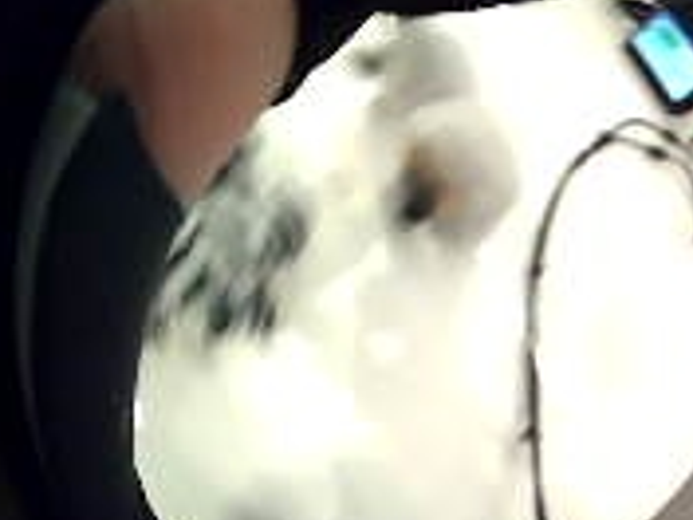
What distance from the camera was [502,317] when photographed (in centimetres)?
20.5

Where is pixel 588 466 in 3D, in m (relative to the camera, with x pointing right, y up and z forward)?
(0.162, -0.168, 0.164)

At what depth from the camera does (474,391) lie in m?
0.197

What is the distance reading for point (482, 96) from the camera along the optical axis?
0.811 ft

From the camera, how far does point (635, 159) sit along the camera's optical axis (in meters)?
0.213

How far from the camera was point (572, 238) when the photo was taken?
20.9cm

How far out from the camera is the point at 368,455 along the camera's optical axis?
0.201 meters

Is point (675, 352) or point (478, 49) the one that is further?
point (478, 49)

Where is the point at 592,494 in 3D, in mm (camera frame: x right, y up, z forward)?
(163, -194, 156)

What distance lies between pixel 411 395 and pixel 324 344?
0.219 feet

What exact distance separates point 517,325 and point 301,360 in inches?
6.11

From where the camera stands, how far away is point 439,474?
0.189 metres

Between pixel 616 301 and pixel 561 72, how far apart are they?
9.64 inches

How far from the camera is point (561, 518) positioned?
0.522ft

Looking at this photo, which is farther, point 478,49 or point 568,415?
point 478,49

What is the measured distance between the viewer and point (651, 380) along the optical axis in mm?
165

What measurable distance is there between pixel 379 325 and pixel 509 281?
9.8 centimetres

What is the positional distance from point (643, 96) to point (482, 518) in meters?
0.470

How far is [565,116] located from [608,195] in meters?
0.089

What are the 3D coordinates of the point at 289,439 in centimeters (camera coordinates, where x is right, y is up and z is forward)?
(-5.3, -11.9, 21.3)
